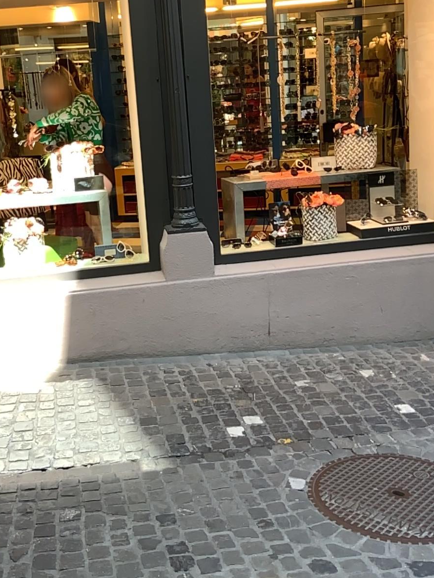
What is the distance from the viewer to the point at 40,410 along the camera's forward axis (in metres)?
4.15

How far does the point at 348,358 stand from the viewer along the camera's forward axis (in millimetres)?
4780

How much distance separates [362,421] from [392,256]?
135 centimetres

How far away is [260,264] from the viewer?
16.0ft

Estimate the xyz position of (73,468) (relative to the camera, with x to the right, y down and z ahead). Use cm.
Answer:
(-63, 79, 351)

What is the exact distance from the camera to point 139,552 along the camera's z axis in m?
2.86

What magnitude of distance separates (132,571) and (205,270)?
2290mm

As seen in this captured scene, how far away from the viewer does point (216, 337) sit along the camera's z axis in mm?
4890

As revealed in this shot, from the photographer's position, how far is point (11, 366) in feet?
15.0

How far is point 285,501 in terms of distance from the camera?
3.22m

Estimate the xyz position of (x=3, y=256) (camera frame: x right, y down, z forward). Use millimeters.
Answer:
(-1312, -201, 4814)

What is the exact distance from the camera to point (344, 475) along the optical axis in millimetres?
3406

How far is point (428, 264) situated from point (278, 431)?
1741mm

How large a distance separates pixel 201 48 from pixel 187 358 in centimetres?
188

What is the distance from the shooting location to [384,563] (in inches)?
110

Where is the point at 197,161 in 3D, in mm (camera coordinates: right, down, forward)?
(-112, -755, 4592)
